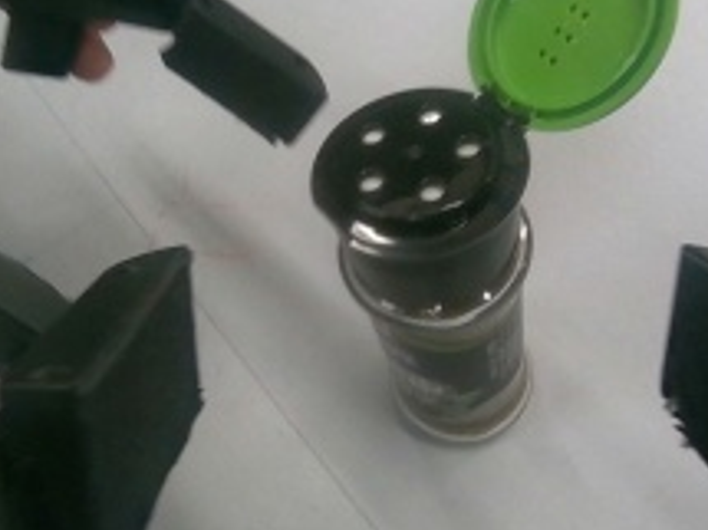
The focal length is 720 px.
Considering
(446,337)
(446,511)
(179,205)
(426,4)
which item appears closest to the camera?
(446,337)

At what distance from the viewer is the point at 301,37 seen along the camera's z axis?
32.3cm

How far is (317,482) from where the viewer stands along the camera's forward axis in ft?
0.695

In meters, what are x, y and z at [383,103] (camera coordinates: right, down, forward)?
(0.006, -0.032, 0.140)

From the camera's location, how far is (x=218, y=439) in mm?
226

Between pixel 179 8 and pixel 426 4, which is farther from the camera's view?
pixel 426 4

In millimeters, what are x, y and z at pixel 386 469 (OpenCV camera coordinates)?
(10, 59, 210)

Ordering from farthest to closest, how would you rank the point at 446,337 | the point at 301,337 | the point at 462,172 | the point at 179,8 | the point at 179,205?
the point at 179,205 → the point at 301,337 → the point at 179,8 → the point at 446,337 → the point at 462,172

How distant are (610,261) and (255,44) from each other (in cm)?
13.1

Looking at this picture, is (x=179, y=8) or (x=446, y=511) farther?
(x=446, y=511)

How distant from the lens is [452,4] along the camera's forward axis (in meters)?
0.315

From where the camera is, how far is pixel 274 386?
0.759 ft

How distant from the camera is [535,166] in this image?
10.15 inches

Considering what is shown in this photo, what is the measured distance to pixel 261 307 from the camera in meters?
0.249

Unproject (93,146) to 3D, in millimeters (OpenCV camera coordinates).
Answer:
(-112, -51, 311)

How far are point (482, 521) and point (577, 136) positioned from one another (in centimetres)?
14.2

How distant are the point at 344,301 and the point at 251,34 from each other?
94 millimetres

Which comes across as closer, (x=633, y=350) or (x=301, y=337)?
(x=633, y=350)

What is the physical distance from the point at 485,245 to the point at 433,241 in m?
0.010

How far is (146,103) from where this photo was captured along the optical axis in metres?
0.319

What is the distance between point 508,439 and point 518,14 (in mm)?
121

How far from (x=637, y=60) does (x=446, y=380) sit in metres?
0.083

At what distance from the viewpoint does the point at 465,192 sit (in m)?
0.125
